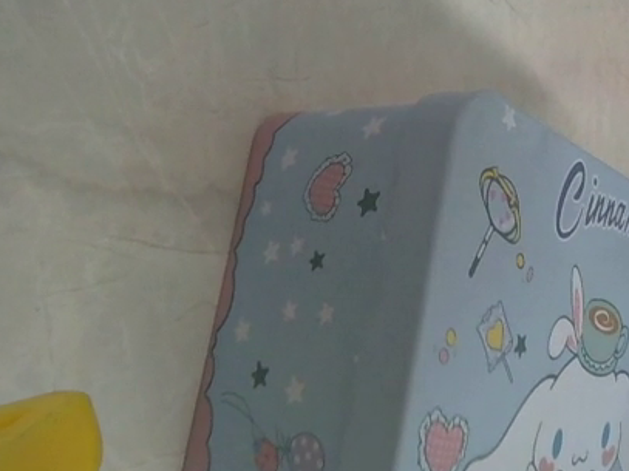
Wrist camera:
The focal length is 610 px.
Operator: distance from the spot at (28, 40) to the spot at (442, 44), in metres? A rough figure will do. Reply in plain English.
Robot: The vector from the spot at (28, 40) to the spot at (442, 44) has a length of 0.15 metres.
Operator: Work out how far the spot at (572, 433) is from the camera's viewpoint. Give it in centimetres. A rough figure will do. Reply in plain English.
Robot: The spot at (572, 433) is at a depth of 17 centimetres.
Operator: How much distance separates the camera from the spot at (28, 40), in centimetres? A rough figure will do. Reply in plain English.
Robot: The camera is separated from the spot at (28, 40) by 14 centimetres.
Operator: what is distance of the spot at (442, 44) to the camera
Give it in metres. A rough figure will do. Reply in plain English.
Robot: The camera sees the spot at (442, 44) at a depth of 0.24 metres.
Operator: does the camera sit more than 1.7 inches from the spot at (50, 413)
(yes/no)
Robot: yes
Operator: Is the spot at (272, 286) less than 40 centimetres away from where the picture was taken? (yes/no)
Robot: yes
